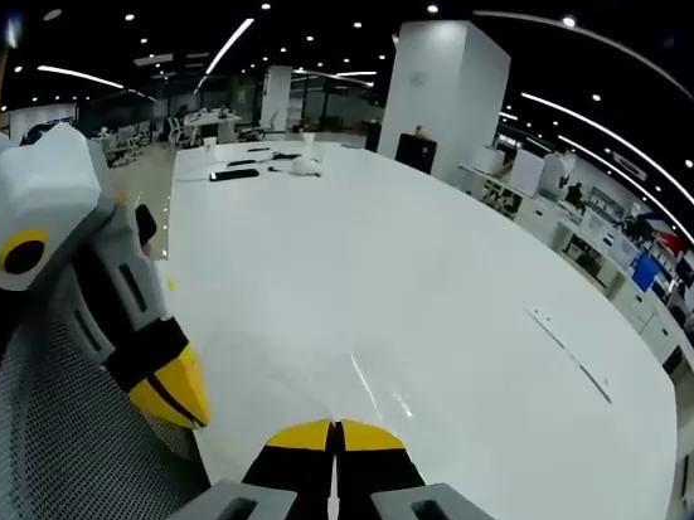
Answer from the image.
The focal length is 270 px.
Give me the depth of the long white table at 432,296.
43 centimeters
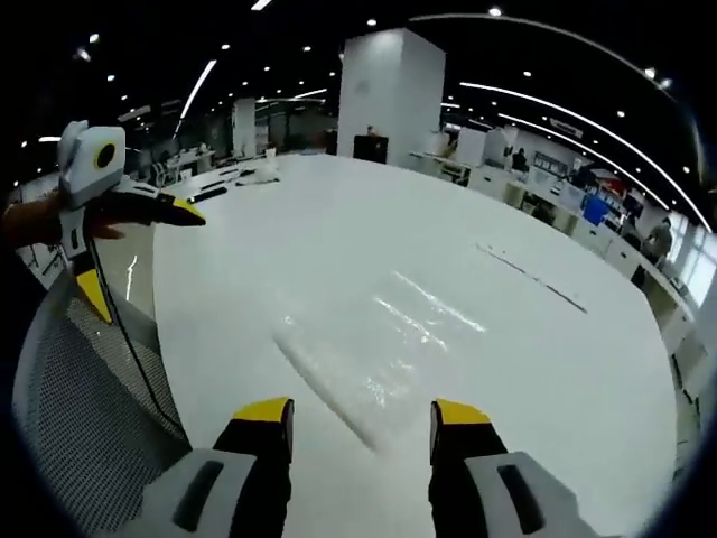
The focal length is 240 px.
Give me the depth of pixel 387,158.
231 centimeters
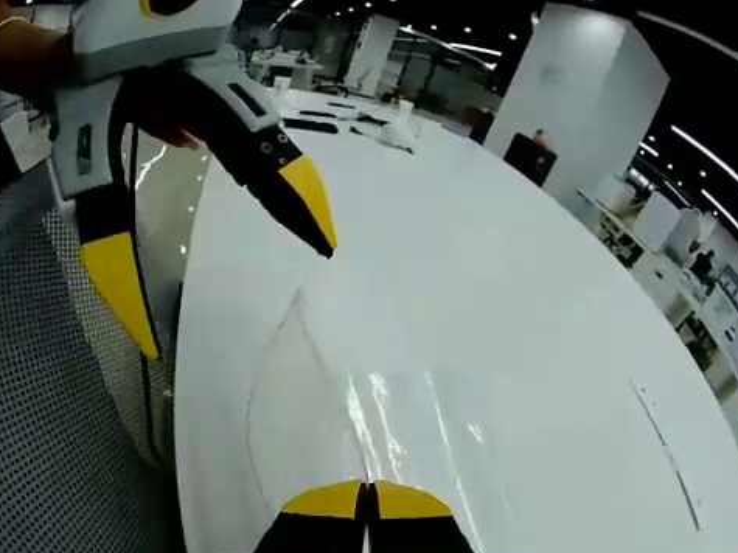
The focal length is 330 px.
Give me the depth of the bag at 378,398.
24 centimeters
